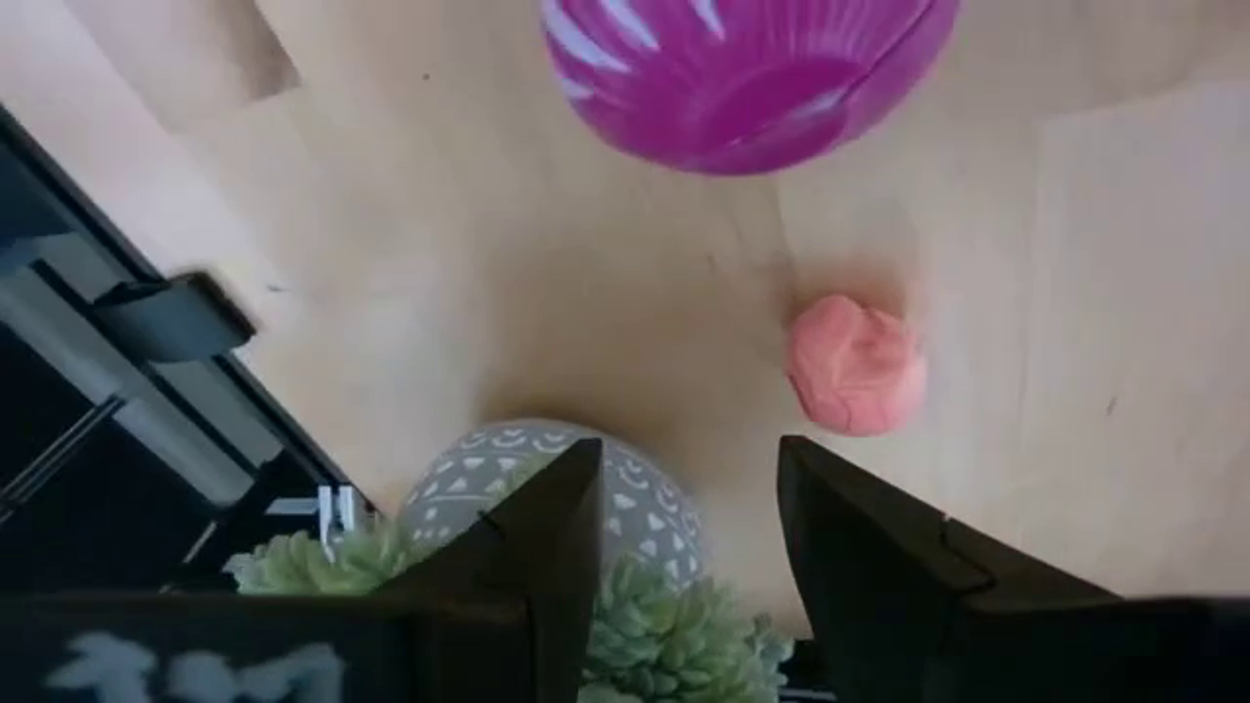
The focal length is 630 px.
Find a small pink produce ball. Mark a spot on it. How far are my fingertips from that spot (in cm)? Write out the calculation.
Where the fingertips would meet: at (689, 462), depth ≈ 10.9 cm
Small pink produce ball: at (856, 362), depth ≈ 14.0 cm
Ahead = object depth − fingertip depth = 14.0 − 10.9 = 3.1 cm
Right of the fingertips ≈ 4.0 cm
Down from the fingertips ≈ -1.7 cm
Distance = √(ahead² + right² + down²) = √(3.1² + 4.0² + (-1.7)²) = 5.3 cm
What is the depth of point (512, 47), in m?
0.122
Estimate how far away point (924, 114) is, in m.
0.115
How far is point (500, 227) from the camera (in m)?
0.152
